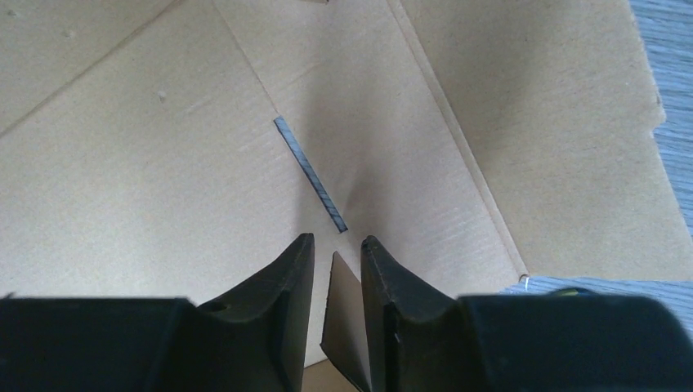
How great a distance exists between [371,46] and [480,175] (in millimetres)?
72

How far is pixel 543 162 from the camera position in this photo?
0.150 meters

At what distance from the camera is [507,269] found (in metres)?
0.166

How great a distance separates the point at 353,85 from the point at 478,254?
0.315 feet

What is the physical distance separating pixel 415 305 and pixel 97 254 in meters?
0.181

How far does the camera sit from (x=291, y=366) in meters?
0.088

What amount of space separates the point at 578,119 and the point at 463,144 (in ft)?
0.153

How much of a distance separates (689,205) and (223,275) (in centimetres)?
21.5

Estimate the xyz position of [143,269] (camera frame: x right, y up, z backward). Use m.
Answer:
(-0.105, -0.036, -0.185)

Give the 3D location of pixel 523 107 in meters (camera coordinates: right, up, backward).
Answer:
(0.075, 0.038, -0.144)

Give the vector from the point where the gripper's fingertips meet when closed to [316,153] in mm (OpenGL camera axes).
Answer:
(-8, 39, -9)

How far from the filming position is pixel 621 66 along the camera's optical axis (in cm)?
13.6

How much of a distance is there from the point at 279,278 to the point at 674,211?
170mm

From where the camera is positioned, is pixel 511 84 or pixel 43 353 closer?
pixel 43 353

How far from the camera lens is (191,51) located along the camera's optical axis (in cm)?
15.0

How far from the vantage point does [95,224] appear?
0.179 m

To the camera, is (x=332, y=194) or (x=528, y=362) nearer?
(x=528, y=362)

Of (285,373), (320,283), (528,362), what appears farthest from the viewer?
(320,283)

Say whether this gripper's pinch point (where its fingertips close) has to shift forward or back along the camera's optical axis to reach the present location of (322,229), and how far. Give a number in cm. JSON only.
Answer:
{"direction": "forward", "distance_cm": 1.9}

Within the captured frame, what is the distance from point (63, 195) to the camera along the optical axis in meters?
0.177

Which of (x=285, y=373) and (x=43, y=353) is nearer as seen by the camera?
(x=43, y=353)

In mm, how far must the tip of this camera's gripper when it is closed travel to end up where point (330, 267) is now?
30

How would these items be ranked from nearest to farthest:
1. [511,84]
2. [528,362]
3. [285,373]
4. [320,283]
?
[528,362]
[285,373]
[511,84]
[320,283]

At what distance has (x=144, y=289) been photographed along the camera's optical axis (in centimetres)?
18.9

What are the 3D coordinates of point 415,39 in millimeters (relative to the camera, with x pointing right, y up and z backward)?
(29, 64, -141)

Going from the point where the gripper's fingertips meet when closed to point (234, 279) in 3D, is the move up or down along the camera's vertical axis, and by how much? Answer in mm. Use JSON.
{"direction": "down", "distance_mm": 23}

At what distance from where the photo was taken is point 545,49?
0.451ft
